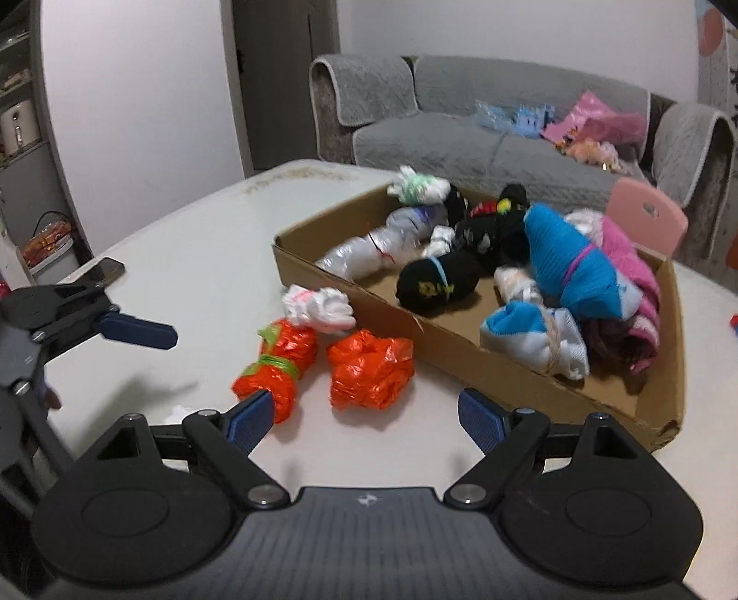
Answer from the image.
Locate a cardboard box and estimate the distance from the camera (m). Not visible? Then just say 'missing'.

(461, 355), 0.19 m

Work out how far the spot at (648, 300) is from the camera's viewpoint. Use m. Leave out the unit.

0.19

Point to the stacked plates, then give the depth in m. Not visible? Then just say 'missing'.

missing

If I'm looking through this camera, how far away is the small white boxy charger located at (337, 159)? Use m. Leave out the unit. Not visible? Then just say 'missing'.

missing

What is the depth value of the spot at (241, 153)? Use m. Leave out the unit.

1.47

